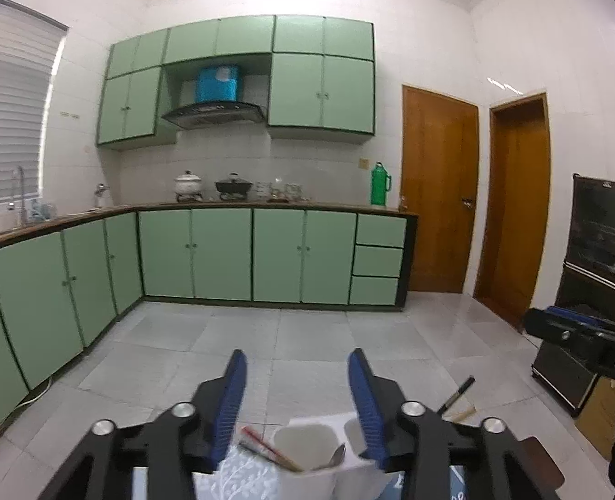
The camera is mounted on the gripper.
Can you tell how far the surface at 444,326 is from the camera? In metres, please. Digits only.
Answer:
1.92
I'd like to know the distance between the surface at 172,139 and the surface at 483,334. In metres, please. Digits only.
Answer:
3.08
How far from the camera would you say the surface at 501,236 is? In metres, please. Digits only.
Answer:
2.40
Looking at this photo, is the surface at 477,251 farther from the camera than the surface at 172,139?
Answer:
Yes.
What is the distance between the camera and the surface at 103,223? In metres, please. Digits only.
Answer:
1.48
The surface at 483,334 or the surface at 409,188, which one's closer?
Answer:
surface at 483,334
